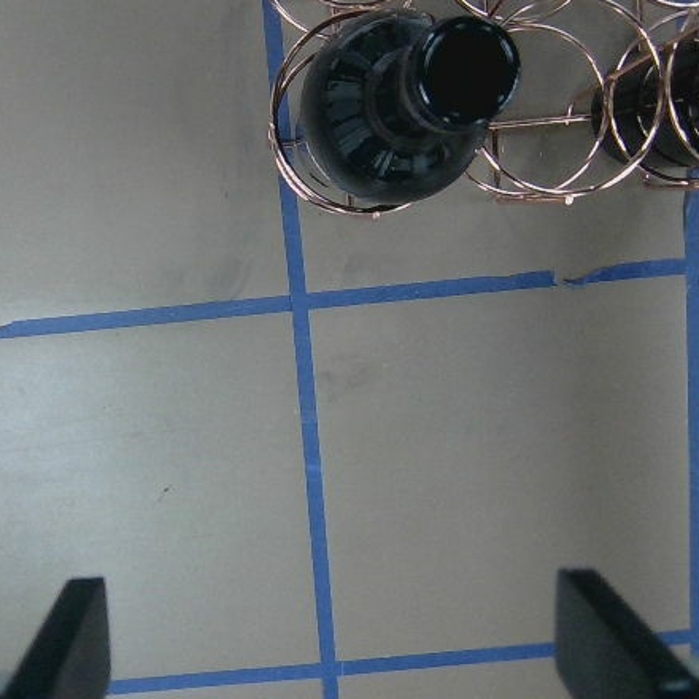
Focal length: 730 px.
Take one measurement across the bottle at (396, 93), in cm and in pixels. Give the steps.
Actual size ~ 6.9 cm
Opposite edges: (322, 48), (480, 145)
Size in pixels = sqrt((480 - 322)**2 + (145 - 48)**2) = 185 px
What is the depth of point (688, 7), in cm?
41.9
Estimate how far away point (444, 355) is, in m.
0.447
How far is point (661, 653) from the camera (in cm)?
11.2
